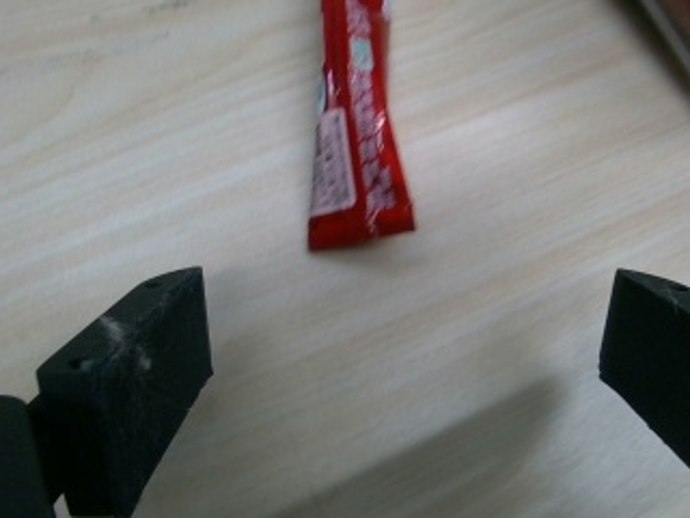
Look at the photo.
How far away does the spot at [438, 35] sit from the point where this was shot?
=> around 14.5 cm
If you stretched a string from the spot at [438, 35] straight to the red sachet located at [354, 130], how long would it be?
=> around 5.4 cm
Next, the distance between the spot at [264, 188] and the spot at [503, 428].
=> around 8.3 cm
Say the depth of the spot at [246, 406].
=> around 10.5 cm
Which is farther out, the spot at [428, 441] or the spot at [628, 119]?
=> the spot at [628, 119]
